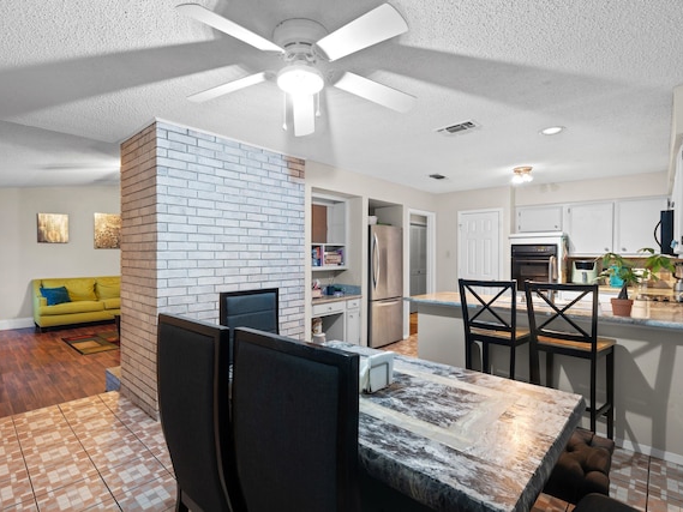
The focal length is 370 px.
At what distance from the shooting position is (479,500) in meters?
0.83

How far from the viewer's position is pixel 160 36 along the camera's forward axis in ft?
5.55

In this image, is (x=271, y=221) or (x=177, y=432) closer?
(x=177, y=432)

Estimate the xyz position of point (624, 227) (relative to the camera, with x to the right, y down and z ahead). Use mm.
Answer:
(3549, -362, 4765)

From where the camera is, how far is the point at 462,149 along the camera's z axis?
361 cm

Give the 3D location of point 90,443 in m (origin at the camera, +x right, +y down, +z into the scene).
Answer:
(-1.72, 1.28, 2.53)

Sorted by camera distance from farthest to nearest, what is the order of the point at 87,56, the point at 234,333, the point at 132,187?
the point at 132,187
the point at 87,56
the point at 234,333

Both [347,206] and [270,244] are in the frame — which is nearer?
[270,244]

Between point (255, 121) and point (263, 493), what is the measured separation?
251 centimetres

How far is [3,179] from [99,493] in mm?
5558

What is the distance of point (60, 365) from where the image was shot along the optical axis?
14.6 feet

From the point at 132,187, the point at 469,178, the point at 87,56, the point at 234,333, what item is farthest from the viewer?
the point at 469,178

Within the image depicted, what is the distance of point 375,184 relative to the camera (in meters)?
4.98

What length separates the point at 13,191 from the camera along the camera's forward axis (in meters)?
6.45

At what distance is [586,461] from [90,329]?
291 inches

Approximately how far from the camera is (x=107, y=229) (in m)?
7.45

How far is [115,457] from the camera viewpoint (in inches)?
92.9

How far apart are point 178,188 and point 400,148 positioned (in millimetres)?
2027

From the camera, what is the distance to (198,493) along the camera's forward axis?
4.36 feet

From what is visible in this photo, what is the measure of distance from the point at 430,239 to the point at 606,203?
7.95ft

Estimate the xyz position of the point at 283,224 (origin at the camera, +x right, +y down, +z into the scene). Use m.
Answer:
(-0.58, -0.32, 3.76)

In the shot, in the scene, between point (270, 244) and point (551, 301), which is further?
point (270, 244)

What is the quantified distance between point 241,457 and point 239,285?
2358 millimetres
